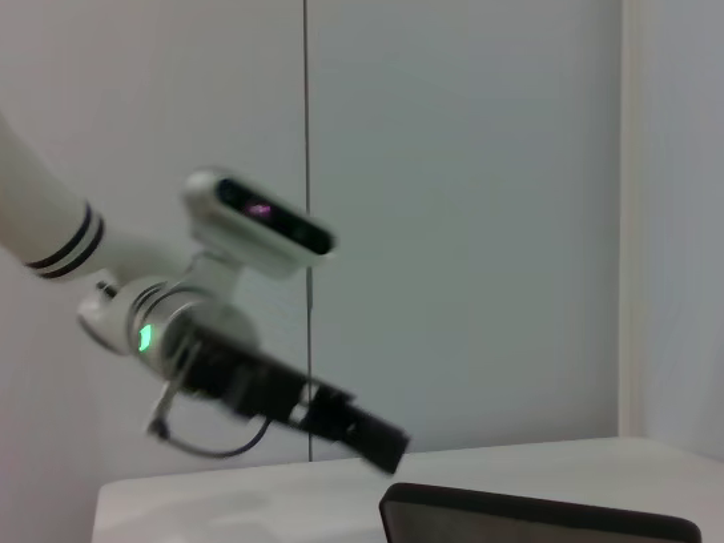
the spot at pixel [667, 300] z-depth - 877 mm
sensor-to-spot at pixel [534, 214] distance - 895 mm
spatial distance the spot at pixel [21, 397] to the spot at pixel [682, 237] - 668 mm
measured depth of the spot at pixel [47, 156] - 728 mm
